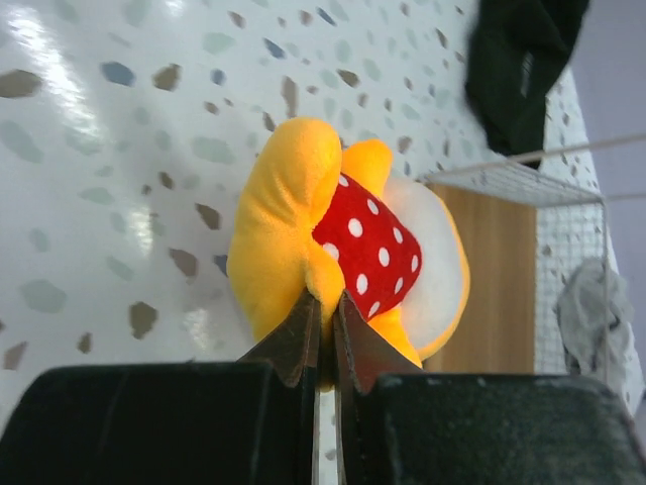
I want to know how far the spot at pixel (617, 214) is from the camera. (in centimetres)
61.3 cm.
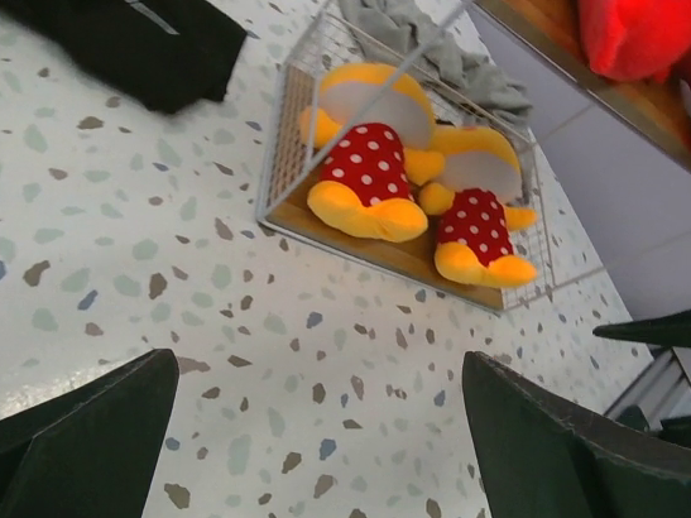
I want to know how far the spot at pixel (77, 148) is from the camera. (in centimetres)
35.3 cm.
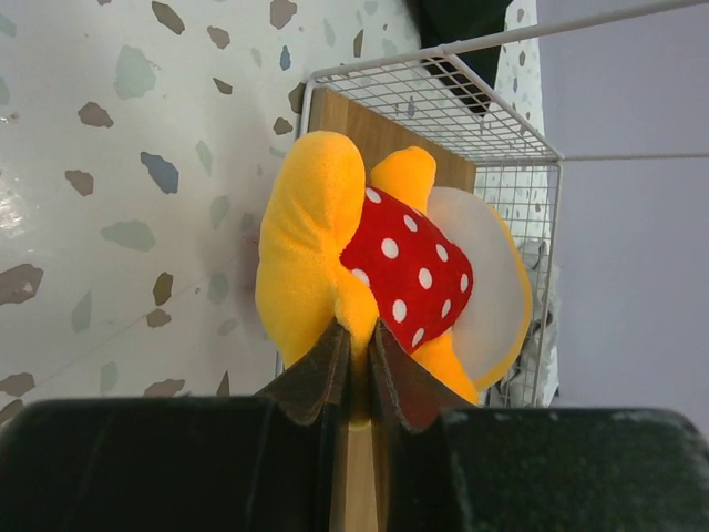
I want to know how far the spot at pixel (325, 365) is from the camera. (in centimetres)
9.8 cm.
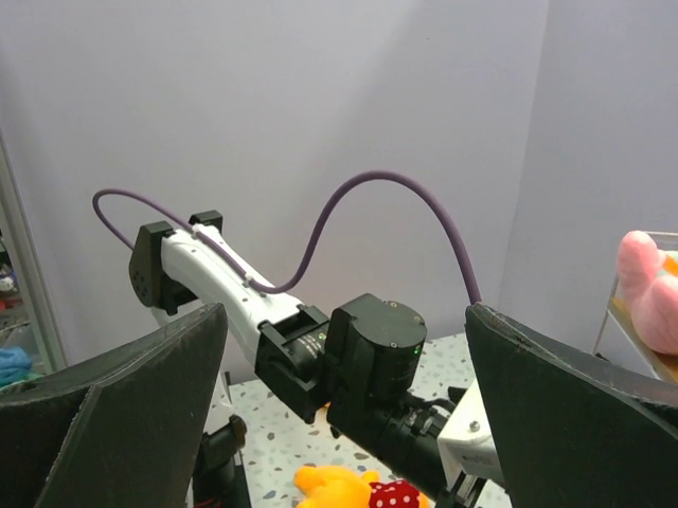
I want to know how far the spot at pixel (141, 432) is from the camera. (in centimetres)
8.9 cm.
